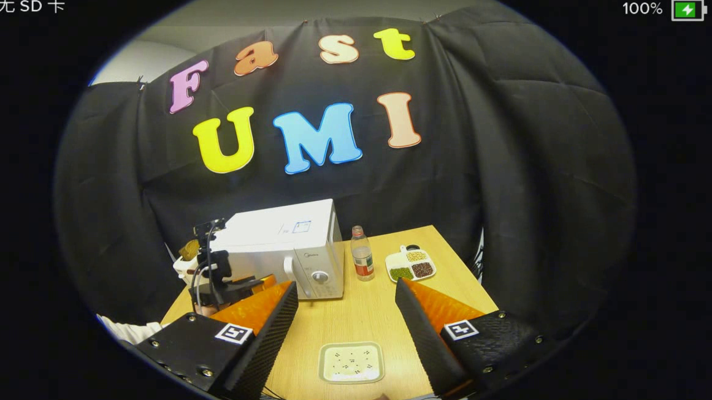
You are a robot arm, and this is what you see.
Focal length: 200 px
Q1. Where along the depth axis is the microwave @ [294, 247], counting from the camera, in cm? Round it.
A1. 43 centimeters

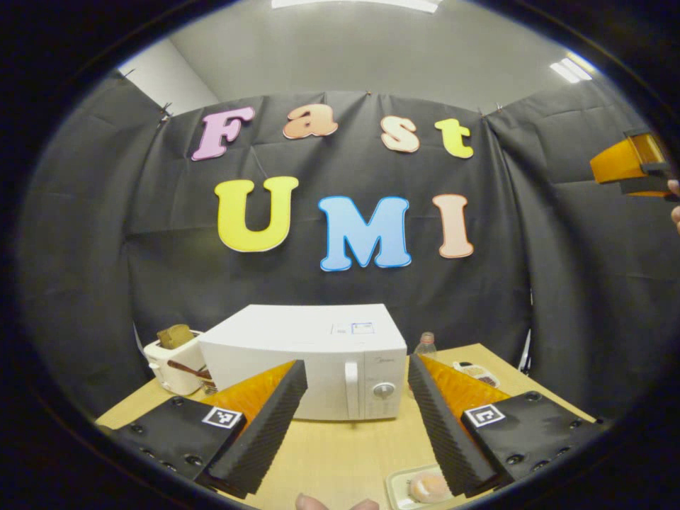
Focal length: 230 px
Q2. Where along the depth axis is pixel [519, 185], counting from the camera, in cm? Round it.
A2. 81 centimeters

